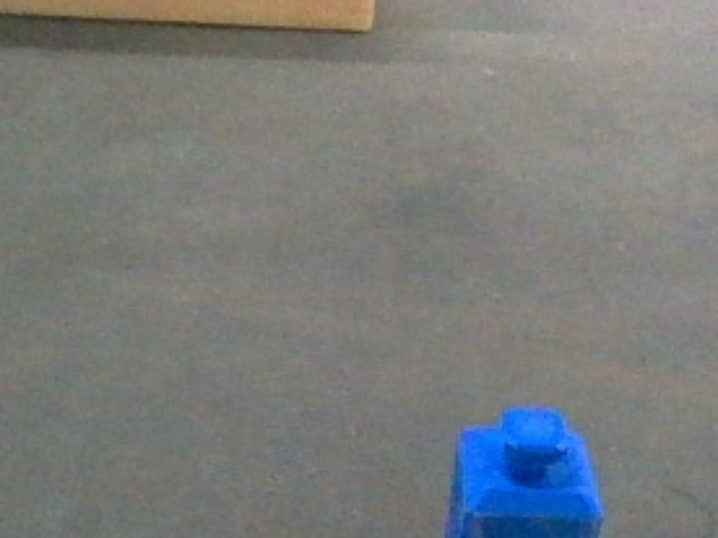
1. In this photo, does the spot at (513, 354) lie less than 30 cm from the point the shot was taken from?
nope
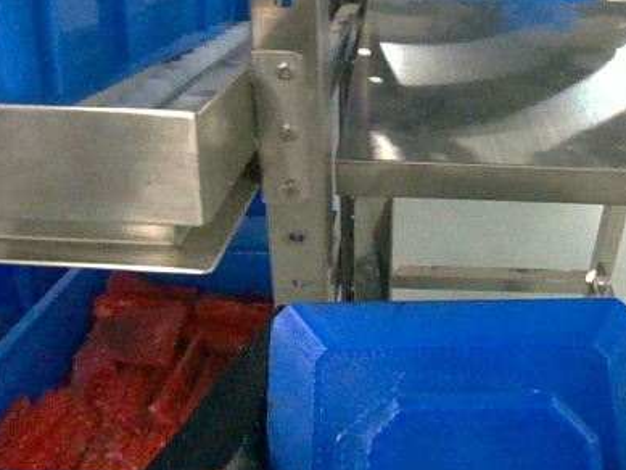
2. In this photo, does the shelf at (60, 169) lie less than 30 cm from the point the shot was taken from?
nope
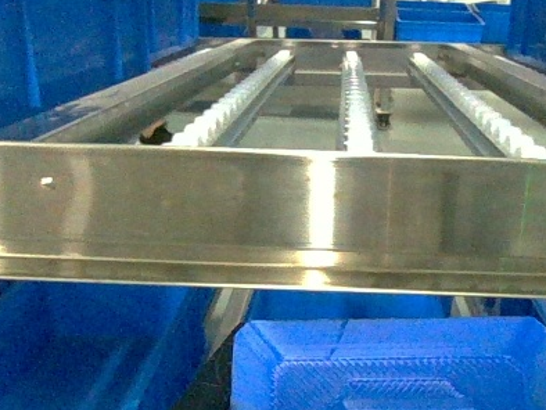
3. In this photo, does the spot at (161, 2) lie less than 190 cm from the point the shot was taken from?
yep
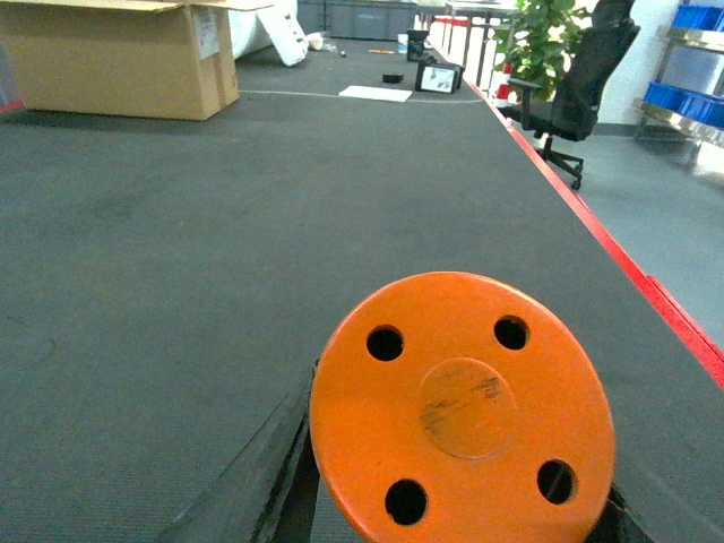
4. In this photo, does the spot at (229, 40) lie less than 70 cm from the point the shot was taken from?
nope
